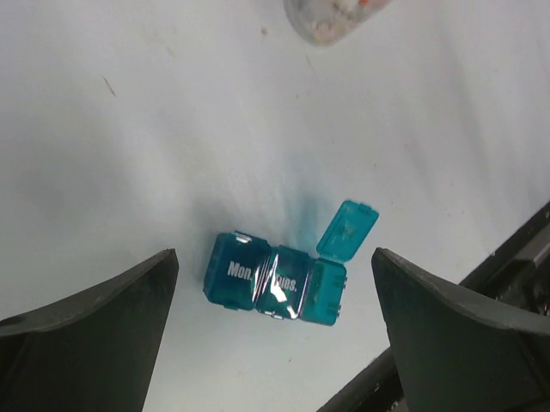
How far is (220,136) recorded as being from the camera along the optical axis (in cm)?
20.2

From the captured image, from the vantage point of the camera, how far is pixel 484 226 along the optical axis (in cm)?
32.7

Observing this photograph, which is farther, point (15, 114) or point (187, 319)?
point (187, 319)

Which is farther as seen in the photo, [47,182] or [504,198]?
[504,198]

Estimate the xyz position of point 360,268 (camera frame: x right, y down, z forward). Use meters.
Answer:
(0.061, 0.044, 0.250)

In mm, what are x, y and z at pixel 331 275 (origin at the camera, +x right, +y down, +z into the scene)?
(33, 42, 209)

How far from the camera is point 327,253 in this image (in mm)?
208

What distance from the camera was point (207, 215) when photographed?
0.20m

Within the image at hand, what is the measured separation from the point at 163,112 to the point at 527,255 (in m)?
0.40

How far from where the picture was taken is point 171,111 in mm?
189

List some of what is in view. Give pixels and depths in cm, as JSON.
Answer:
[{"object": "pill box", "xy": [275, 279], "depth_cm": 19.0}]

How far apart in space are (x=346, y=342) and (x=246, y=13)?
23.4cm

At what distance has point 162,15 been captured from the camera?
0.619ft

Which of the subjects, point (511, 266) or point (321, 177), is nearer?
point (321, 177)

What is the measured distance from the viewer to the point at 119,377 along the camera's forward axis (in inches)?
3.73

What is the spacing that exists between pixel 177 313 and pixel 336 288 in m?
0.10

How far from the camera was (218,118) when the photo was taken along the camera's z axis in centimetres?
20.2

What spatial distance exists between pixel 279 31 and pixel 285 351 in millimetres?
213
